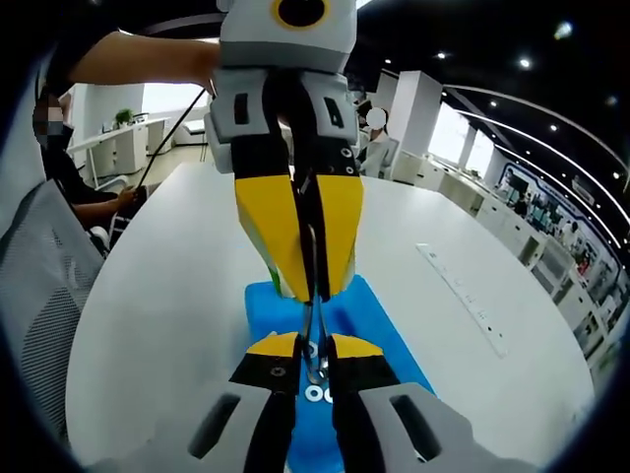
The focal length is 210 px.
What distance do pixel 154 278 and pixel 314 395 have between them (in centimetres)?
23.0

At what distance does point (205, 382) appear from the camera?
13.2 centimetres

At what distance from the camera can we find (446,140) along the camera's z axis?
4.022 metres

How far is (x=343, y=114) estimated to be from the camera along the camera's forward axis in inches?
3.75

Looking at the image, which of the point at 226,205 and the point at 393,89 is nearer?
the point at 226,205

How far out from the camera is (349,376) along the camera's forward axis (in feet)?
0.214

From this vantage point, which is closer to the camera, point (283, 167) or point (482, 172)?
point (283, 167)

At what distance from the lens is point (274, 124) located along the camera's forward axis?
84 millimetres

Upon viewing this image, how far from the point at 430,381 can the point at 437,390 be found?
15 mm

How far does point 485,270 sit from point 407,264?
28.0cm

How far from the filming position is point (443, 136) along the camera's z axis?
3950 mm

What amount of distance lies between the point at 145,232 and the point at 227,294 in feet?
0.672

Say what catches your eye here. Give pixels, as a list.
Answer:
- tweezers [312,325]

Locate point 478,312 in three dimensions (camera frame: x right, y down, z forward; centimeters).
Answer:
(29.0, 12.9, 27.1)

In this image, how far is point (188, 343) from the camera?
157 mm

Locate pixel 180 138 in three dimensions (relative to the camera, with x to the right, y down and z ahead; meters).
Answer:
(-2.888, -2.170, 3.329)

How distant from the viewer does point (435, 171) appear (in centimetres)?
272.1

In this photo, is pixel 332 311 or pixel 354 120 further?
pixel 332 311
